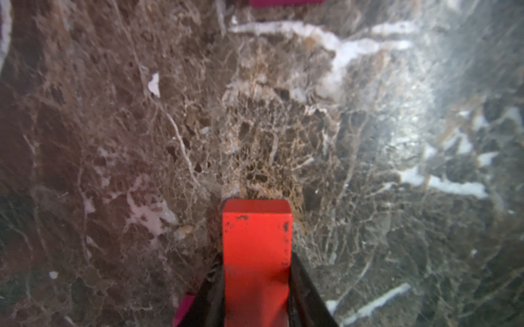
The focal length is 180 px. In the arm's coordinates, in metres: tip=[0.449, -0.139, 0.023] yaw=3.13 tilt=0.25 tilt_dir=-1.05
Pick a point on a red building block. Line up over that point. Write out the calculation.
Red building block: pixel (256, 249)
Spot straight below the gripper: (257, 262)
Gap right in the picture ≈ 0.001 m
Gap up in the picture ≈ 0.017 m
Picture right, in the arm's axes = (cos(yaw), sin(yaw)) = (cos(3.13), sin(3.13)) = (-1.000, 0.012)
Picture up, in the arm's axes = (-sin(yaw), cos(yaw)) = (-0.012, -1.000)
Move = gap right * picture right + gap up * picture up = 0.001 * (-1.000, 0.012) + 0.017 * (-0.012, -1.000) = (-0.001, -0.017) m
Goal = tip + move = (0.449, -0.139) + (-0.001, -0.017) = (0.448, -0.156) m
Length of the move = sqrt((-0.001)^2 + (-0.017)^2) = 0.017 m
Already lined up (within 0.02 m)? 0.017 < 0.02, so yes
